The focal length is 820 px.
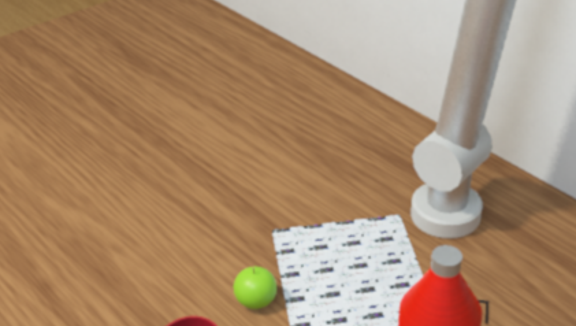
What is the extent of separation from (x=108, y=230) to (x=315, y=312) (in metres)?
0.377

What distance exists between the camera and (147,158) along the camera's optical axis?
148.8 cm

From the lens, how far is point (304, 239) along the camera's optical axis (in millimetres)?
1297

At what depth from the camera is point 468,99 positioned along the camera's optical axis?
1.148 metres

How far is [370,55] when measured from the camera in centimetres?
163.1

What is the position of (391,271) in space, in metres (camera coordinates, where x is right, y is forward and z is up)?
(0.157, 1.228, -0.164)

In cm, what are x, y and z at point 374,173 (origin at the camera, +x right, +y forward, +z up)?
(15.1, 143.0, -1.8)

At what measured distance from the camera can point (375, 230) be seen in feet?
4.286

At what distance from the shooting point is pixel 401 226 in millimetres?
1312

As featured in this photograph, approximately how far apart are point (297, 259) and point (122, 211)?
1.024 ft

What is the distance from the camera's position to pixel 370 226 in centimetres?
131.5

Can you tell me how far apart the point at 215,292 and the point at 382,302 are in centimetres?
24.5

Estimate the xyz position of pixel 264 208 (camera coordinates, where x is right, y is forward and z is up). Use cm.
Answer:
(-3.8, 136.2, -7.6)

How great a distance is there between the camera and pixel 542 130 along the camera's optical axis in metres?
1.355

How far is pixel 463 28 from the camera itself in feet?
3.603
